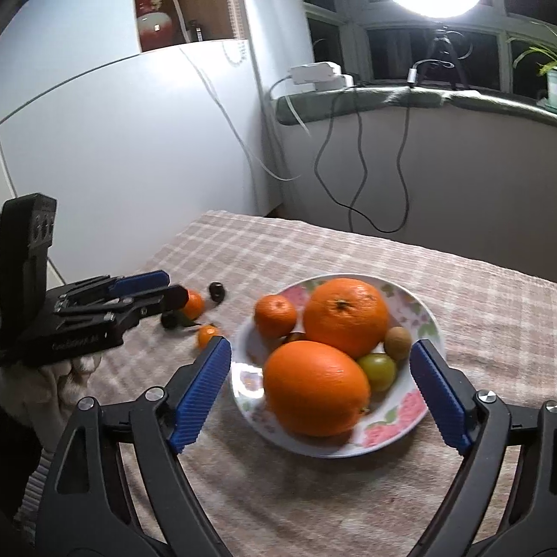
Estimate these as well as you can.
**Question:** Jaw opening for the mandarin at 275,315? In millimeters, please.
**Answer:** roughly 38 mm

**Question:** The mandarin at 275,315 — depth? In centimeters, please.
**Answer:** roughly 21.7 cm

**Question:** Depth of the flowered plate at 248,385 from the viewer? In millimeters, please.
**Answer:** roughly 197 mm

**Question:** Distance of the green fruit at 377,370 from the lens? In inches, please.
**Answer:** roughly 7.3 in

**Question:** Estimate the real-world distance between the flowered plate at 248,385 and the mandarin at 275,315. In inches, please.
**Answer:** roughly 2.5 in

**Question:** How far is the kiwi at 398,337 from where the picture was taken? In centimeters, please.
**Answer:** roughly 20.1 cm

